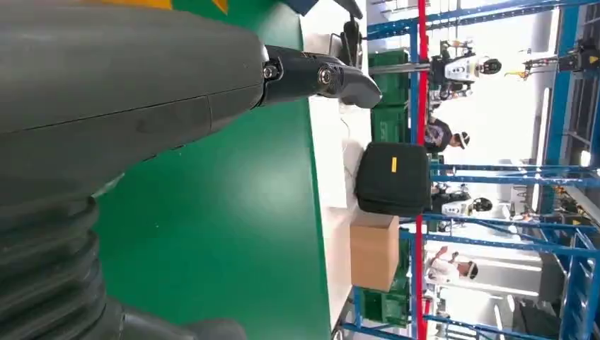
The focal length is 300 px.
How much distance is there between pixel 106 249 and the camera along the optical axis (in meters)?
0.250

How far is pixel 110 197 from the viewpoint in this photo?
25.4 cm

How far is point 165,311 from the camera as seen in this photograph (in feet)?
1.001
